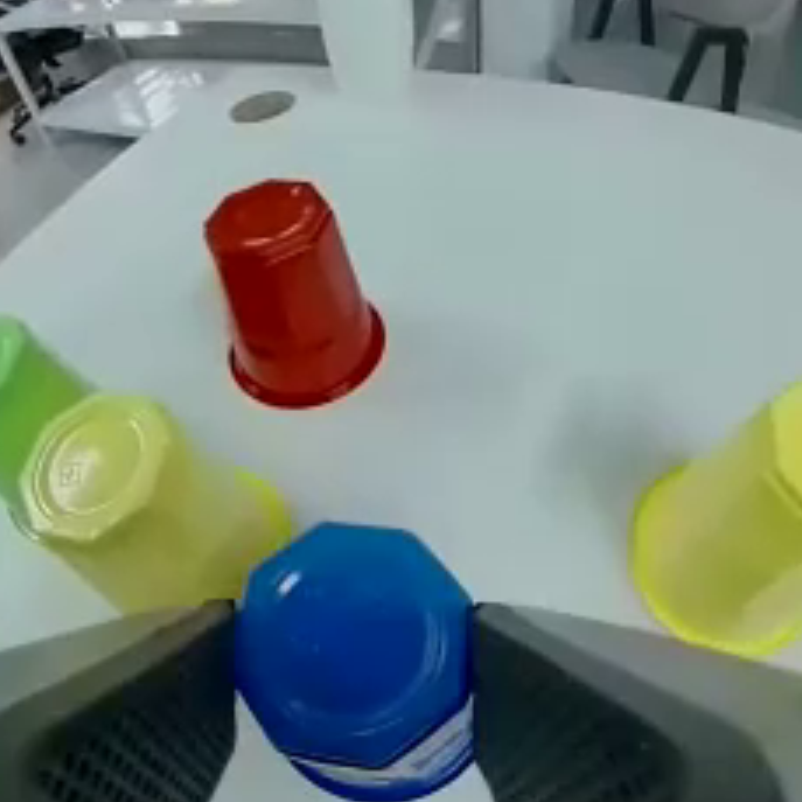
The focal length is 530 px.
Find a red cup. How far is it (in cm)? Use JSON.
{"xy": [302, 327], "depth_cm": 20.6}
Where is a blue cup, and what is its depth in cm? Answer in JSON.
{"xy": [351, 621], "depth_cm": 10.1}
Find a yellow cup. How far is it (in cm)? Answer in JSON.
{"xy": [162, 527], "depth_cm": 13.3}
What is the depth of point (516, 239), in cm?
28.3
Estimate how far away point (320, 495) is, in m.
0.204
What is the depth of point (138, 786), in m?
0.074
